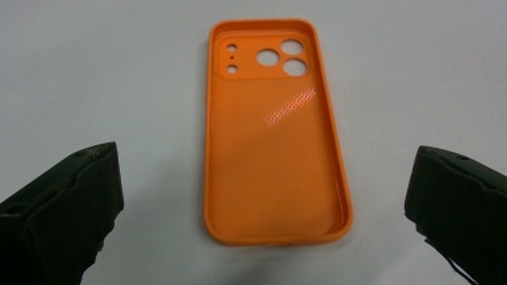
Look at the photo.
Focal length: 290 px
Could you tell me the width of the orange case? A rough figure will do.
Approx. 3 in
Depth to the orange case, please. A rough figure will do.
Approx. 6 in
